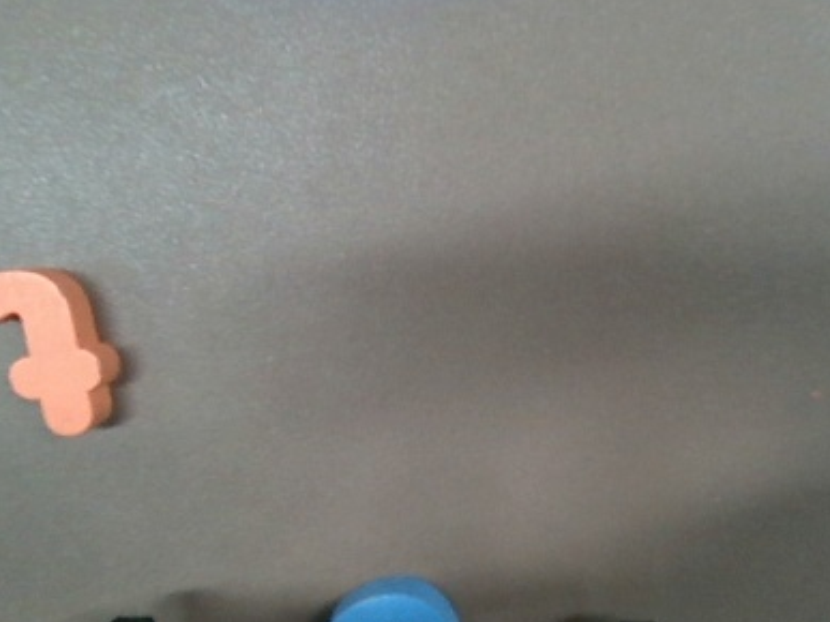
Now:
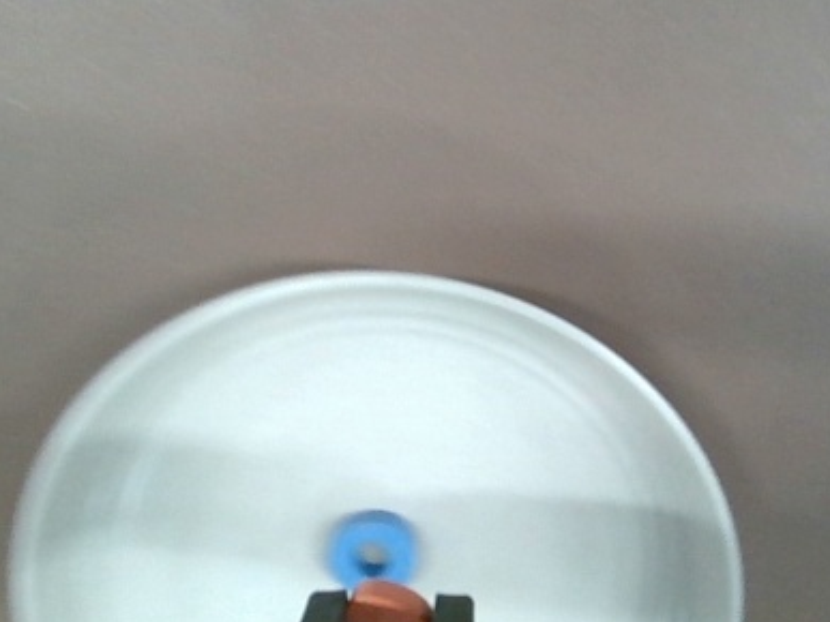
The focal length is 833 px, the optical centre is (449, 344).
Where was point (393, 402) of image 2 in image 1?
out of view
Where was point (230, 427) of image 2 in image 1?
out of view
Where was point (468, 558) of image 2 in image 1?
out of view
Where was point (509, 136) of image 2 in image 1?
out of view
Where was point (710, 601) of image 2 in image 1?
out of view
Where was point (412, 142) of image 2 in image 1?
out of view
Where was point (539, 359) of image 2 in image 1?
out of view
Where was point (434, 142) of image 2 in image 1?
out of view
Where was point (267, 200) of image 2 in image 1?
out of view
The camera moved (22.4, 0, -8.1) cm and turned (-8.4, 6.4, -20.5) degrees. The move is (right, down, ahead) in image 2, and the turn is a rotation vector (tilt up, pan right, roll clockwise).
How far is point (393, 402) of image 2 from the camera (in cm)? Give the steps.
Same point in image 1: out of view, so can't triangulate
Estimated depth ~ 22.9 cm
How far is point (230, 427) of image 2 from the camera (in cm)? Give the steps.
Same point in image 1: out of view, so can't triangulate
Estimated depth ~ 23.1 cm
